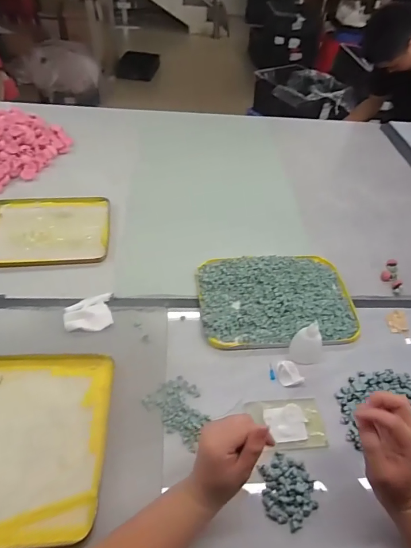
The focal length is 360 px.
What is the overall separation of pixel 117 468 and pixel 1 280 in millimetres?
416

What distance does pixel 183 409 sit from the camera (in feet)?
1.671

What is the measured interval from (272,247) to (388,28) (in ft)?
3.397

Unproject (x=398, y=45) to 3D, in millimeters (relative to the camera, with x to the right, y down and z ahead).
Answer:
(672, -795, 1273)

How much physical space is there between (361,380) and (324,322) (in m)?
0.111

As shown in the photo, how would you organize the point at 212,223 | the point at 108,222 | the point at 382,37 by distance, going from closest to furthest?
1. the point at 108,222
2. the point at 212,223
3. the point at 382,37

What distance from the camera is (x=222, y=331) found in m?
0.600

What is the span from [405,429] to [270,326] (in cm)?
28.4

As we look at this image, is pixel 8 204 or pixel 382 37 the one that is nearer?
pixel 8 204

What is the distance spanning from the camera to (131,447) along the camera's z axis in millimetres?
474

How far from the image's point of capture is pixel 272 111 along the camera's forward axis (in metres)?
2.430

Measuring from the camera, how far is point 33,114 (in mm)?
1045

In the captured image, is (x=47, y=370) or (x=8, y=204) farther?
(x=8, y=204)

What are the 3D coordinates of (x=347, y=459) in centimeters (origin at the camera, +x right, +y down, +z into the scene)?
(19.1, 25.0, 47.8)

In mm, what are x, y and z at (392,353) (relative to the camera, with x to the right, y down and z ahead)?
(324, 138, 617)

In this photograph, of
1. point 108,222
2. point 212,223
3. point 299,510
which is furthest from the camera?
point 212,223

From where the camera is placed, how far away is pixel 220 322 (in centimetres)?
60.8

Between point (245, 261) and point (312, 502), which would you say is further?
point (245, 261)

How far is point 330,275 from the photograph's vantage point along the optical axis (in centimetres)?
70.9

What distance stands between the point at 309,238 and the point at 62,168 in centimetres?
64.8

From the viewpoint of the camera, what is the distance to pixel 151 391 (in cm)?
53.2

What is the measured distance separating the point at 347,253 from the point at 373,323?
0.205m

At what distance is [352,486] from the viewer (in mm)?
454
